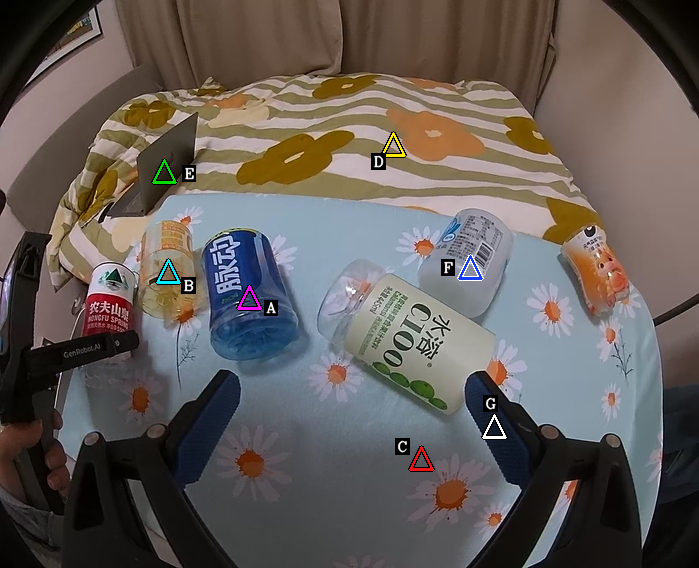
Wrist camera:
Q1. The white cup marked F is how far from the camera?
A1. Approximately 17.1 cm.

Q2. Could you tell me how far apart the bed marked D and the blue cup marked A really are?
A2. My estimate is 60.8 cm.

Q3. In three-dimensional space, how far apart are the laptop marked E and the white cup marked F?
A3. About 82.3 cm.

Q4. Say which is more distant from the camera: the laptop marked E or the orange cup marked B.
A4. The laptop lies farther out.

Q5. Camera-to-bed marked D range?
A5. It's about 59.8 cm away.

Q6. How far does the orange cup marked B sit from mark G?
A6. Looks like 24.5 cm.

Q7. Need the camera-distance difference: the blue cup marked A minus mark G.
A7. Roughly 8.5 cm farther from the camera.

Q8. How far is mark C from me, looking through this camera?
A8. Estimated at 16.9 cm.

